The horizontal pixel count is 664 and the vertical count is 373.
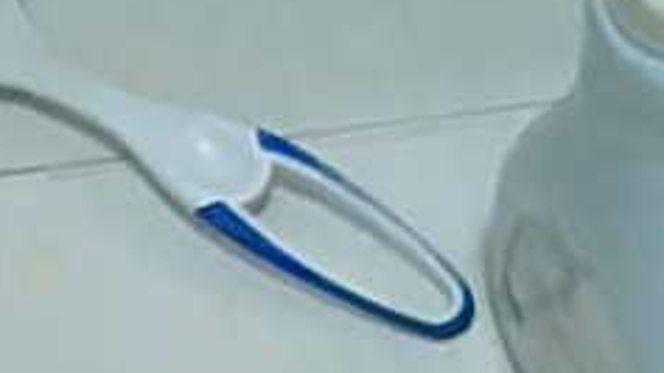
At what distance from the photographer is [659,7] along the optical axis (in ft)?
0.895

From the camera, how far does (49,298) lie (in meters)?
0.475

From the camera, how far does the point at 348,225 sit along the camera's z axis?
0.483m

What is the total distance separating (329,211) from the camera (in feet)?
1.586

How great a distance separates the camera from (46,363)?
46.4 centimetres

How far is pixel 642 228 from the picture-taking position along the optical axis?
0.320 m

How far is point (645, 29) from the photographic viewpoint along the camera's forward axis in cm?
27.8

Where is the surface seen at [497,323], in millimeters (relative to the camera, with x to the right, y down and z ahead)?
(49, 41, 460)

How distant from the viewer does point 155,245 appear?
48.3 centimetres

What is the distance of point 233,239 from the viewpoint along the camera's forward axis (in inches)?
18.24

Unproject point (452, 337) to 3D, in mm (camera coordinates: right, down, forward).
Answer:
(35, 45, 458)

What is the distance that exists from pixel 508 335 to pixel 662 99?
0.179m

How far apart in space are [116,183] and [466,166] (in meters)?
0.109

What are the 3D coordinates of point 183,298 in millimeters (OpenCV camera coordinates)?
(-44, 33, 472)
